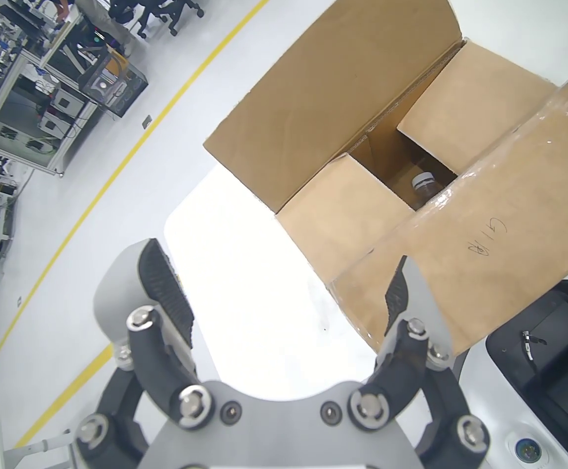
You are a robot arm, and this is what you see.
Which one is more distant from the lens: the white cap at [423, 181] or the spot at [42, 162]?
spot at [42, 162]
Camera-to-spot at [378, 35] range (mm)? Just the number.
263
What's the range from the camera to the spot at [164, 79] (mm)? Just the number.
2227
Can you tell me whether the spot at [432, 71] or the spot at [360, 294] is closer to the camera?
spot at [360, 294]
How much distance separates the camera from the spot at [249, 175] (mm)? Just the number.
285
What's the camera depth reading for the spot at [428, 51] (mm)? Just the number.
275
